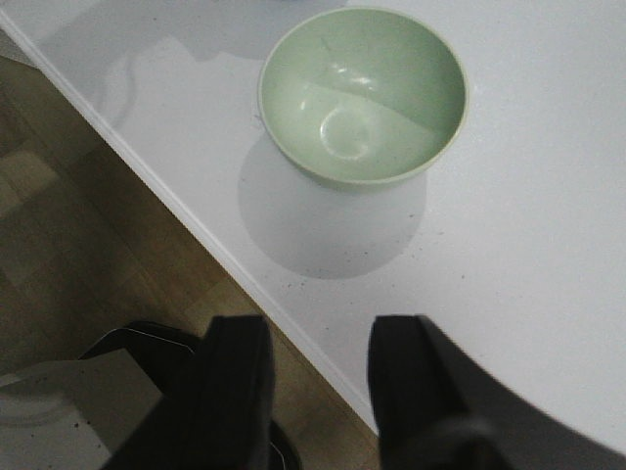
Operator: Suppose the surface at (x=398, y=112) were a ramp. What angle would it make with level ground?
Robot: around 28°
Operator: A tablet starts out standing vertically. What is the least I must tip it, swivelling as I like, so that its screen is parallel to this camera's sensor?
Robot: around 70°
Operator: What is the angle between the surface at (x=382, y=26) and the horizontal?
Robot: around 75°
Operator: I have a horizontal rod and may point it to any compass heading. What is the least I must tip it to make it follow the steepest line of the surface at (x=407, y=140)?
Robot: around 32°
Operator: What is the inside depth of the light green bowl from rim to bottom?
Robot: around 0.06 meters
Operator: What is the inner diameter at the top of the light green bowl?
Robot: around 0.12 meters
